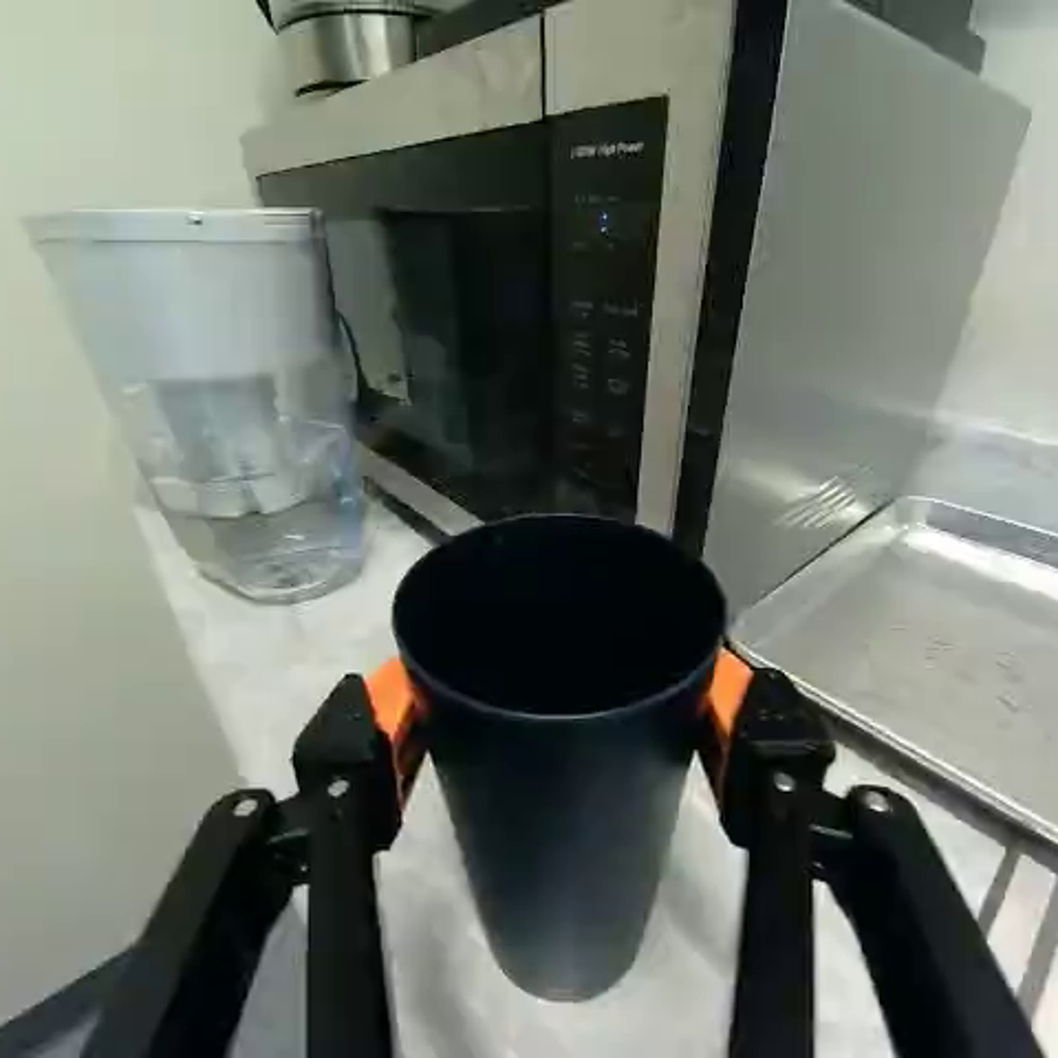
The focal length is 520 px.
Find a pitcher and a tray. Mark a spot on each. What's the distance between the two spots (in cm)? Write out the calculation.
Pitcher: pixel (241, 364), depth ~ 31.7 cm
Tray: pixel (1001, 660), depth ~ 34.0 cm
Offset across the image ~ 51.9 cm
Depth offset = 34.0 - 31.7 = 2.3 cm
Straight-line distance = sqrt(offset across the image**2 + depth offset**2) = sqrt(51.9**2 + 2.3**2) = 52.0 cm
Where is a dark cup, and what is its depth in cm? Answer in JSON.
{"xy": [574, 838], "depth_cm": 12.5}
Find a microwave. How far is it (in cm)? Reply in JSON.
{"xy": [783, 287], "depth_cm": 21.6}
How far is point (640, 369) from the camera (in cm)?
22.1
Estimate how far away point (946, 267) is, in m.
0.341
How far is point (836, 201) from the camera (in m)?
0.217
